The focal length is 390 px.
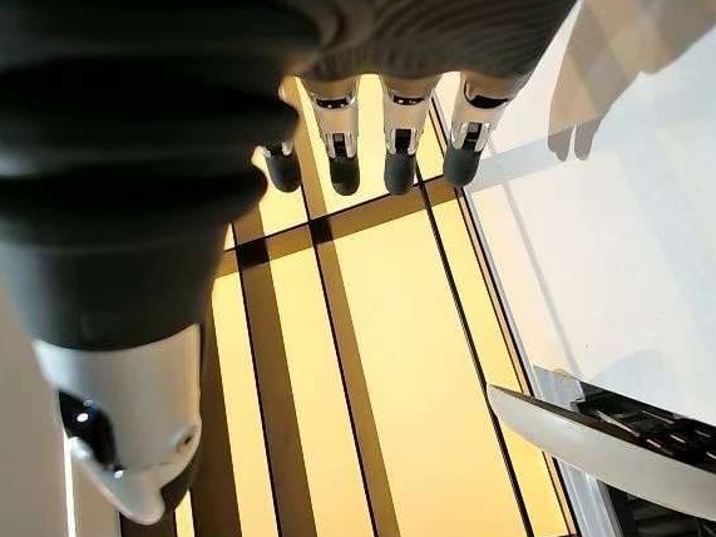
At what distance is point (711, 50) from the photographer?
89 mm

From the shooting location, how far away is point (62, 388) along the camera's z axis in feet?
0.204

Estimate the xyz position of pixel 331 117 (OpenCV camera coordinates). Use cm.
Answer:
(-0.9, -5.2, 14.1)

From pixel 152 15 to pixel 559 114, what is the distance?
17.6cm

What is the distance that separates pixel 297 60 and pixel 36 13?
32 mm

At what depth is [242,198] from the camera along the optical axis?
62 mm

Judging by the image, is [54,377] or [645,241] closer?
[54,377]

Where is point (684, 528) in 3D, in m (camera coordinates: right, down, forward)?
(0.378, 0.302, 0.453)

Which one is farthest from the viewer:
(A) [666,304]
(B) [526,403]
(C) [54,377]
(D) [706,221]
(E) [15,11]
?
(B) [526,403]

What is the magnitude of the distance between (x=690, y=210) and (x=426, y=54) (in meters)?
0.085

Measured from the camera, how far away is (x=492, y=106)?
0.117 metres

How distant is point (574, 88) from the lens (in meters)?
0.157

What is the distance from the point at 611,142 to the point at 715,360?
7.6cm

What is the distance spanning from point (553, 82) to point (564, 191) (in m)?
0.050

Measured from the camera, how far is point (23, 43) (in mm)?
42

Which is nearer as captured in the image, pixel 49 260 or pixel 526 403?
pixel 49 260

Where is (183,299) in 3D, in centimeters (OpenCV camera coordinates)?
(-2.8, 0.5, 6.2)

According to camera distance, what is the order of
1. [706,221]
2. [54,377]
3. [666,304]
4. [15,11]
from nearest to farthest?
[15,11] < [54,377] < [706,221] < [666,304]

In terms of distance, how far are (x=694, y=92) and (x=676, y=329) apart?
0.265 feet

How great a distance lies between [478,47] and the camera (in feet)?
0.266

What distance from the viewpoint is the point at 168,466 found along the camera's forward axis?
7.3 centimetres

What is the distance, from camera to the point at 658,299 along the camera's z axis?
0.147 m

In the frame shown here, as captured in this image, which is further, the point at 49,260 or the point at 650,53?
the point at 650,53
